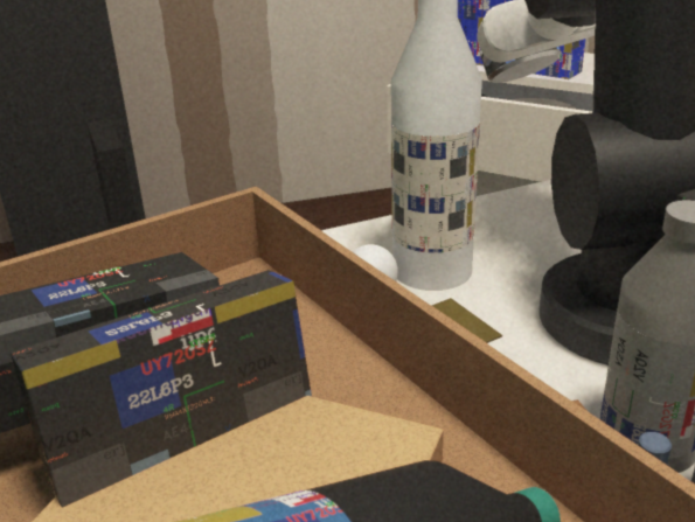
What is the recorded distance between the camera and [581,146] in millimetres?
567

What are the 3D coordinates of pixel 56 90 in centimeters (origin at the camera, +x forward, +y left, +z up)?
(224.9, 84.8, 49.7)

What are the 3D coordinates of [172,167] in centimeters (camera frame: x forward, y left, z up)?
(288.9, 65.5, 34.9)

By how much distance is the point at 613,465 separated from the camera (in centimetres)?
43.6

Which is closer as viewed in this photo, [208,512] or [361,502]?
[361,502]

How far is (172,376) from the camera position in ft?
1.580

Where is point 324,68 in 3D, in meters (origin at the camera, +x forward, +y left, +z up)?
(2.853, 0.086, 0.710)

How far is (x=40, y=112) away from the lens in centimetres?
225.9

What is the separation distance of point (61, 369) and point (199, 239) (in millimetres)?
294

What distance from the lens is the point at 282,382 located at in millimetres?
527

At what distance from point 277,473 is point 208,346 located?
0.090 metres

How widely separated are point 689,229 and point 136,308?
1.156 feet

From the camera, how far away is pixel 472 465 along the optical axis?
0.517 m

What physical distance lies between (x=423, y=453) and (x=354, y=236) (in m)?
0.356

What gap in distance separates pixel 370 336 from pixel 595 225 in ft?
0.639

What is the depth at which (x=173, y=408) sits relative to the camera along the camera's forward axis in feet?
1.596

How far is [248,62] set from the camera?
2773mm

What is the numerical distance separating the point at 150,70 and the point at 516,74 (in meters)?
2.061

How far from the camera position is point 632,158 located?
1.774 ft
